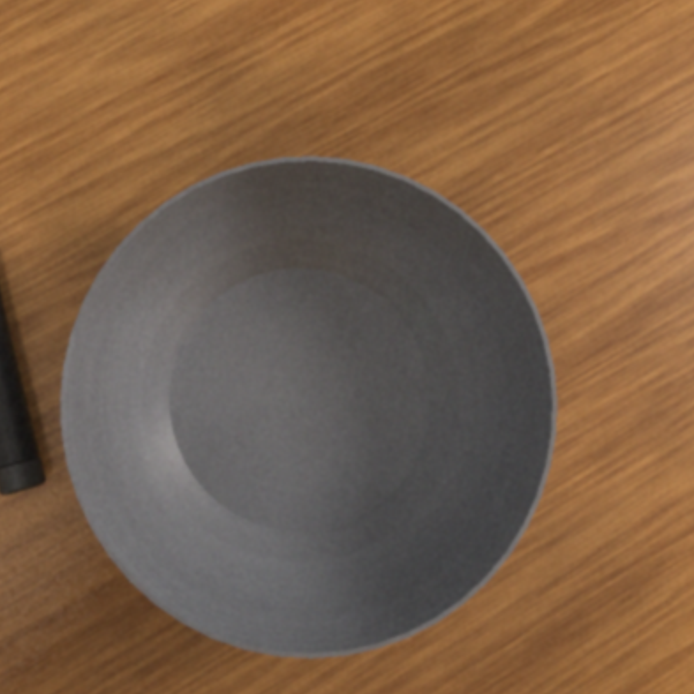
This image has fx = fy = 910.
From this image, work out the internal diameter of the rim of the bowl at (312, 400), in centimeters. 12.7 centimetres
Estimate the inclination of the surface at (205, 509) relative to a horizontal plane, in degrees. 37 deg
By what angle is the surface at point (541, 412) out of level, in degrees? 83 deg
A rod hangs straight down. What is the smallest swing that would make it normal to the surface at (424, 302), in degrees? 40 deg
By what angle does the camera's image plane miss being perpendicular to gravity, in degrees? 8 deg
